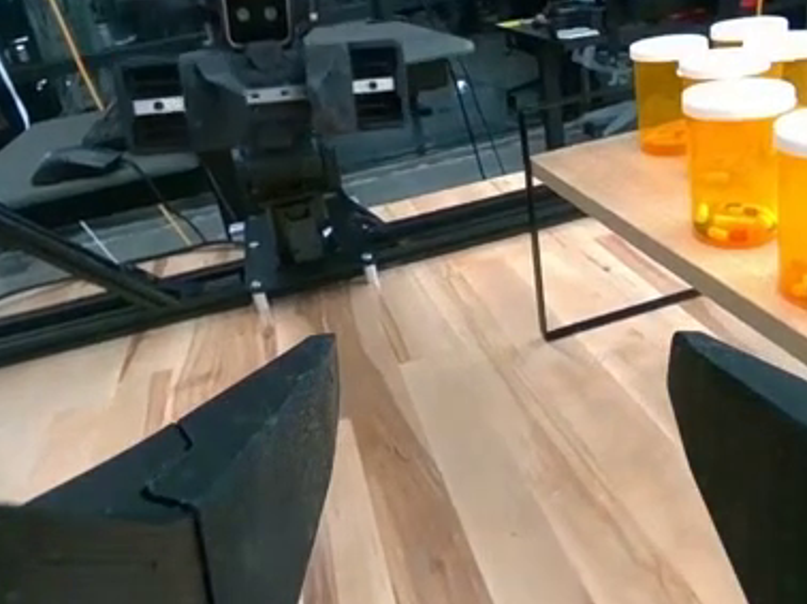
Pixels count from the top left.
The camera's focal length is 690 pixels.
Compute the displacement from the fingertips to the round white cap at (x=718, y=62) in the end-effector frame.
134 mm right, then 15 mm up, then 285 mm forward.
